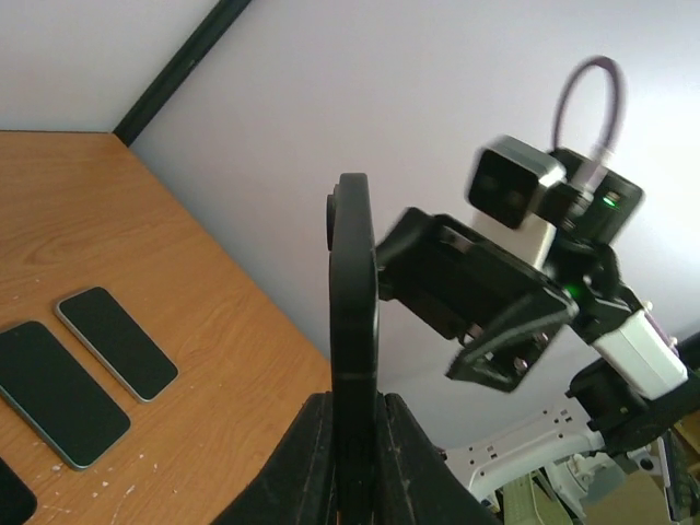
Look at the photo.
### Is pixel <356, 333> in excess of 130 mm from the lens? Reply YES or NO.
NO

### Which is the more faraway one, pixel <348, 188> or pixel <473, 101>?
Pixel <473, 101>

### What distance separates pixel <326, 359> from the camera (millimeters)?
About 849 mm

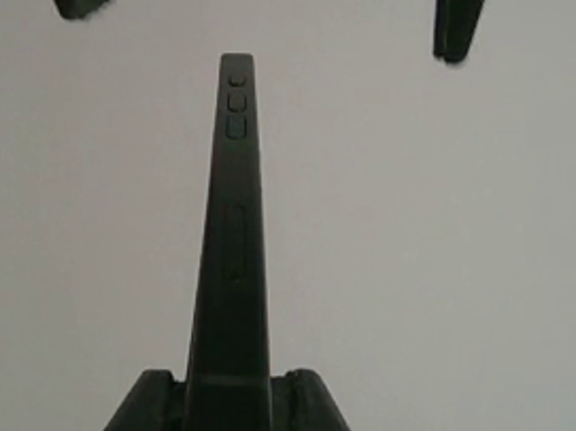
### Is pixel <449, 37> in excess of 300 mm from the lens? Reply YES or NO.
NO

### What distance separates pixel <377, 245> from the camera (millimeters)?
About 576 mm

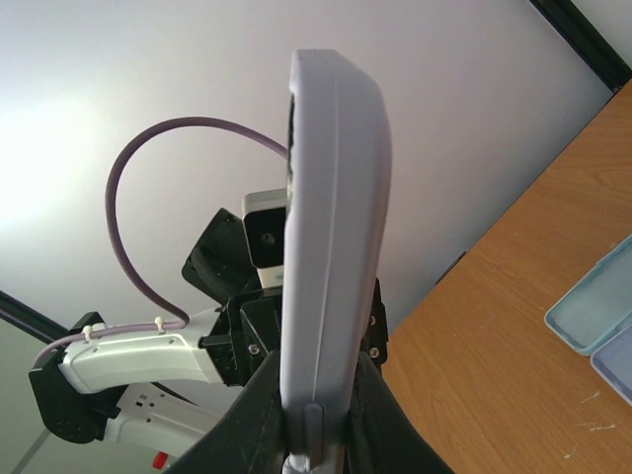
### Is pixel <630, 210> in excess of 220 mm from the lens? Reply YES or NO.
YES

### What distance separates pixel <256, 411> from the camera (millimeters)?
About 65 mm

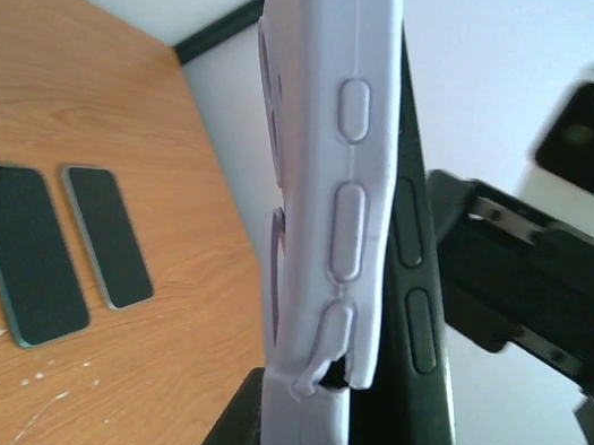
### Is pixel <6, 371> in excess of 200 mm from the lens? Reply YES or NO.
YES

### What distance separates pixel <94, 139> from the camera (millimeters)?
About 486 mm

